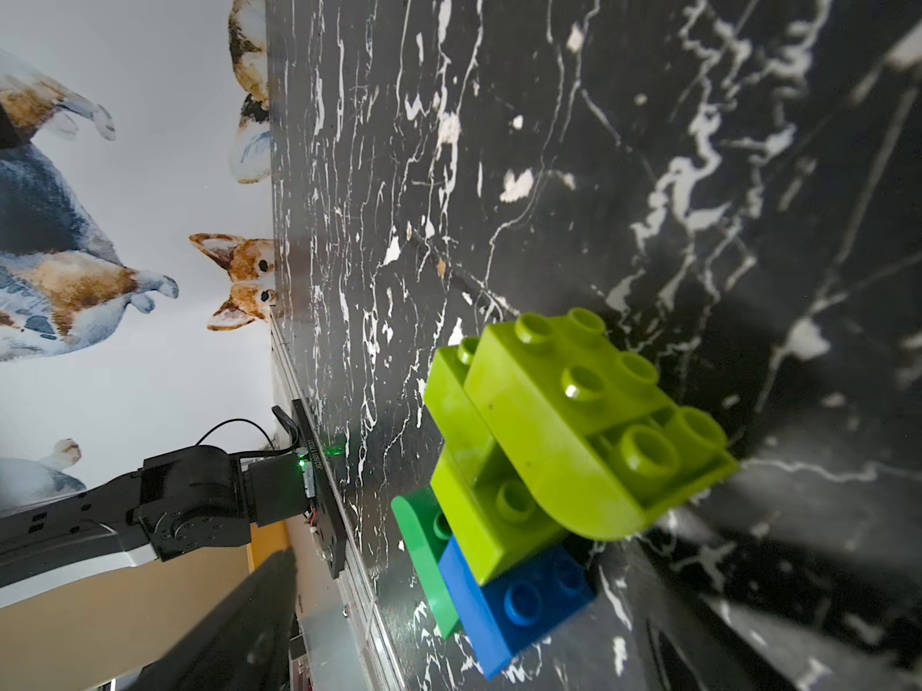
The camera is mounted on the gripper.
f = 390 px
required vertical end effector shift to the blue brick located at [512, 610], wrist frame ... 0.9 centimeters down.
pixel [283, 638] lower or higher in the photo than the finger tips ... Lower.
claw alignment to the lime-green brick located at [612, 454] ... 2.4 centimeters right, 4.5 centimeters up.
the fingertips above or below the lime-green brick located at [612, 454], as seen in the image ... Below.
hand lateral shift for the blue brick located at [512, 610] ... 1.1 centimeters right.
